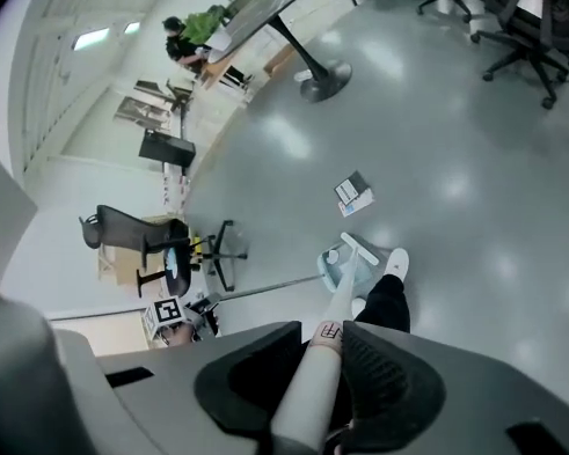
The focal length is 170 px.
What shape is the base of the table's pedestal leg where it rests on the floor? The base is a round, flat disc.
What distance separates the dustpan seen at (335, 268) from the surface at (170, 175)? That's roughly 3.79m.
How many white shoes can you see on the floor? One white shoe
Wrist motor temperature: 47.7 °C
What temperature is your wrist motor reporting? My wrist motor is reporting 47.7 °C.
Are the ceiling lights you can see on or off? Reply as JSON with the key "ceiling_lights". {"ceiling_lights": "on"}
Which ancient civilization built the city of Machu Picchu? Machu Picchu was built by the Inca civilization in the 15th century.
